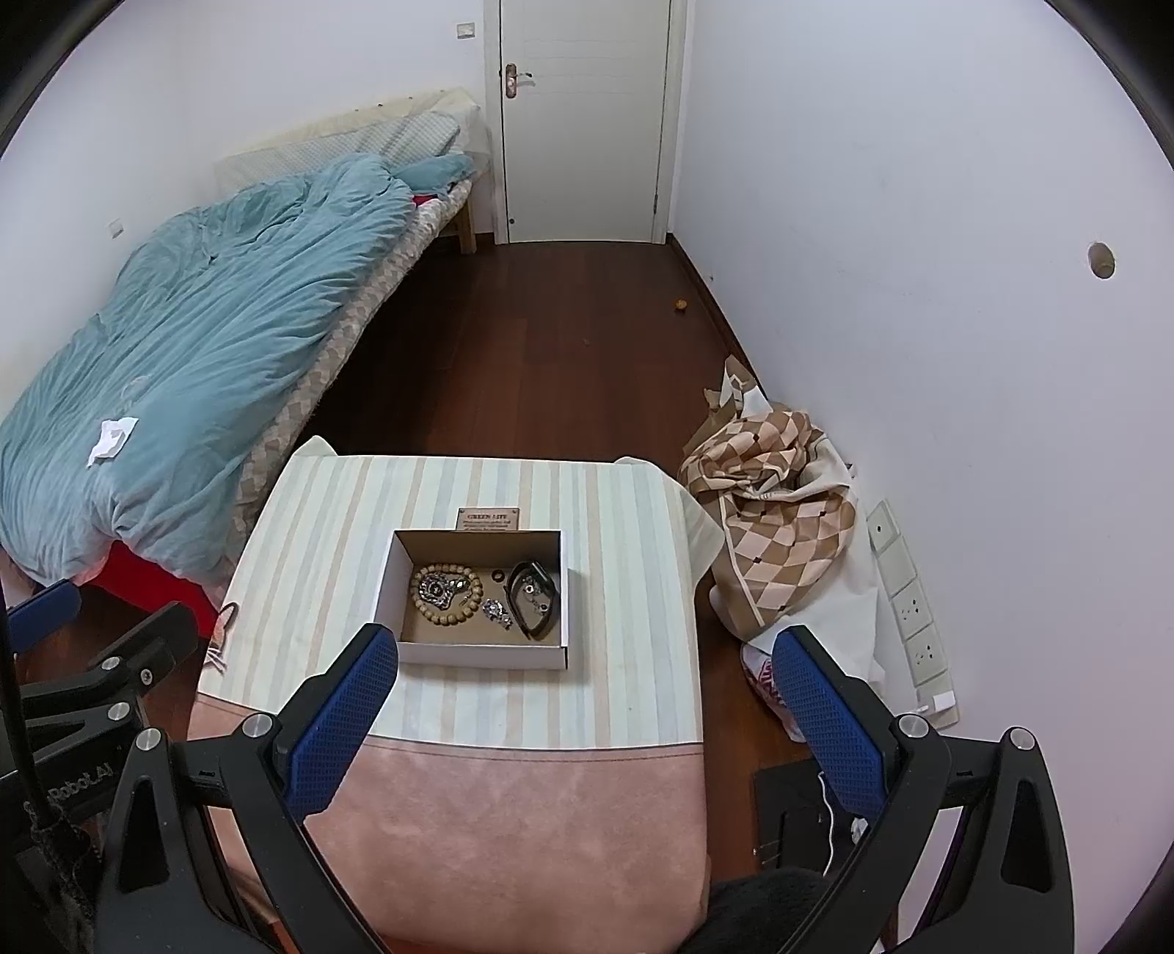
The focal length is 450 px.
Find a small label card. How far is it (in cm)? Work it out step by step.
Pixel: (487, 517)
Opposite edges: (456, 519), (518, 519)
Size in pixels = 518 - 456 = 62 px
Real size: about 7.6 cm
Distance = focal length * real size / size in pixels = 450 * 7.6 / 62 = 55.2 cm
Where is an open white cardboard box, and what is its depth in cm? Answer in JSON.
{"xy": [481, 654], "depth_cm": 38.5}
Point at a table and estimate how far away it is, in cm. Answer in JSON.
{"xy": [630, 587], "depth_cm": 48.4}
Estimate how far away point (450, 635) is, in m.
0.443
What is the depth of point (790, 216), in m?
0.952
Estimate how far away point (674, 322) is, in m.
1.691
